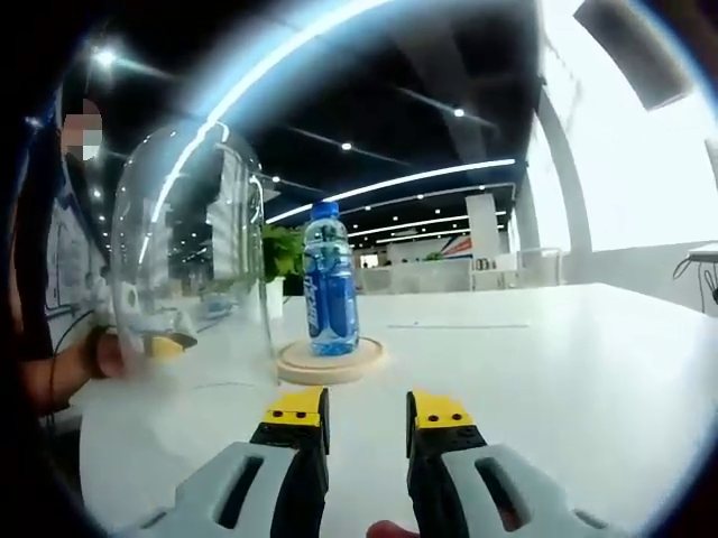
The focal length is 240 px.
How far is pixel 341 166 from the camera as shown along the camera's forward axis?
11.945 ft

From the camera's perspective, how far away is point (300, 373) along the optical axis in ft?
0.824

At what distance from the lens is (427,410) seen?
0.259 ft

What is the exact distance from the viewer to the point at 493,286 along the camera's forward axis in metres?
2.810

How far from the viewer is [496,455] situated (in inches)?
1.82

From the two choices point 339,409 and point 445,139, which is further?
point 445,139

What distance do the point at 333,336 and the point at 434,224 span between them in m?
4.910

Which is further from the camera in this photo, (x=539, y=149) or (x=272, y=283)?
(x=539, y=149)

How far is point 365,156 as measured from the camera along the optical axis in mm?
3417

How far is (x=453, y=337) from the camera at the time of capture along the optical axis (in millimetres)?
376

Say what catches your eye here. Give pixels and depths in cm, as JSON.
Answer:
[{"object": "bottle", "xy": [329, 280], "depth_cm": 29.5}]

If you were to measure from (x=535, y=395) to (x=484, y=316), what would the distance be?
14.12 inches

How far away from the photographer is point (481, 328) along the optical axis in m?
0.402

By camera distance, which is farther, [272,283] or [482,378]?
[272,283]

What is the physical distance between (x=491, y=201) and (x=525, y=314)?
4.952 meters

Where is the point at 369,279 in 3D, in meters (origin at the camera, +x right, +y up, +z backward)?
(0.013, -0.051, -3.246)

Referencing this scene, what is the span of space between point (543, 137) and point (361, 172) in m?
2.981

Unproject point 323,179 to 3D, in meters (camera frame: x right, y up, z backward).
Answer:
(-0.820, 1.751, -4.006)
